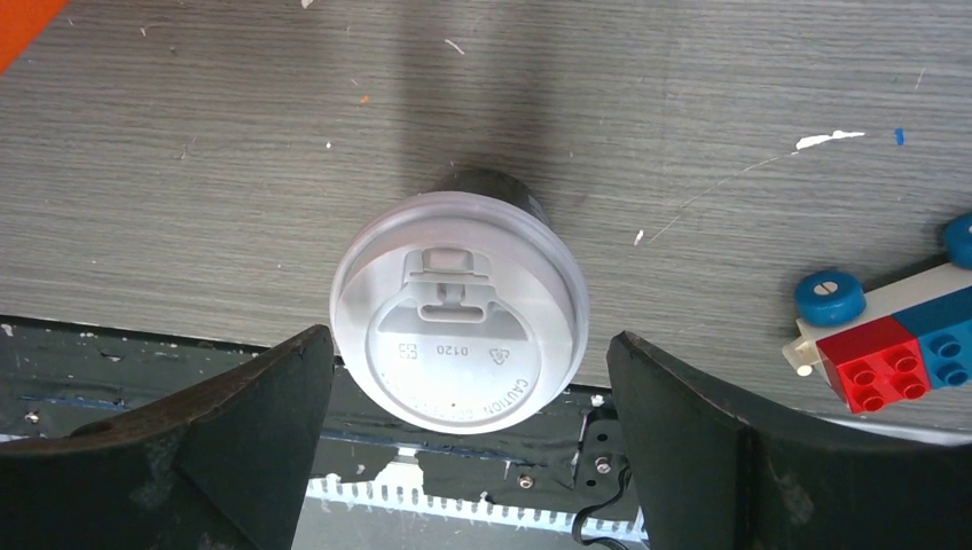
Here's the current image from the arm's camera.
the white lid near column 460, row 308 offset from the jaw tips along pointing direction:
11mm
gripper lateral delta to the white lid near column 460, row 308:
3mm left
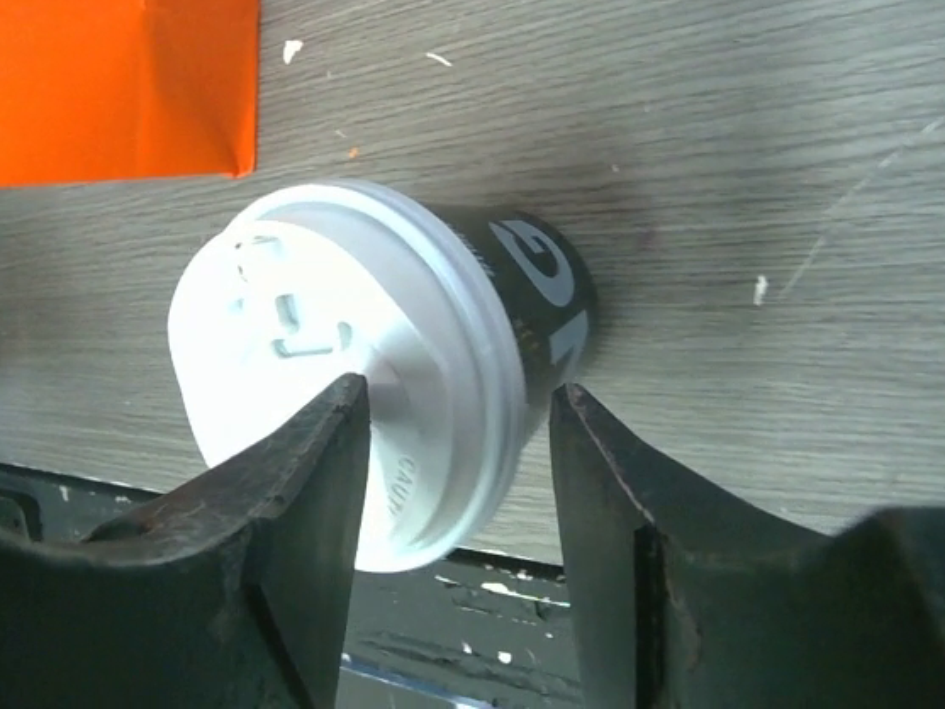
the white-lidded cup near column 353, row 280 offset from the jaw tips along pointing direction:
11mm
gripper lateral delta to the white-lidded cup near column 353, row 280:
19mm left
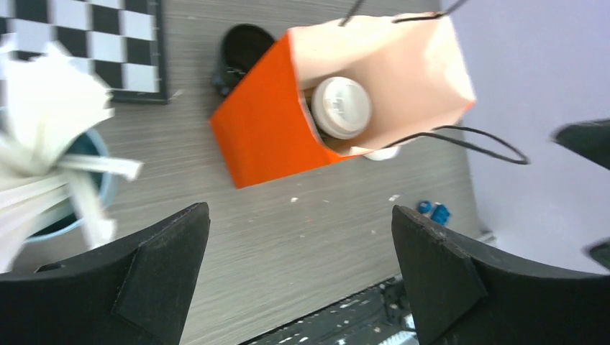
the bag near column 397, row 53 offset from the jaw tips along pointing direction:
297mm
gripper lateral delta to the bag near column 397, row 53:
123mm right
